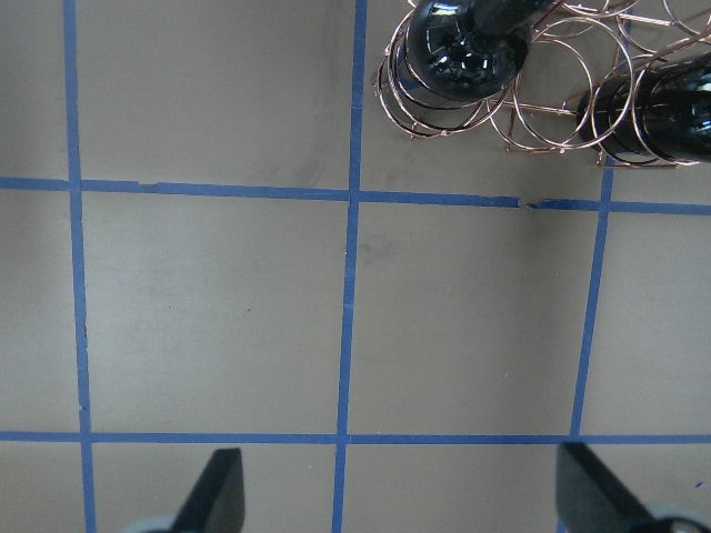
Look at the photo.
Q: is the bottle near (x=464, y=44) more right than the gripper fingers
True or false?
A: true
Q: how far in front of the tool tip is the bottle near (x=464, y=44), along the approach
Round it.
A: 0.13 meters
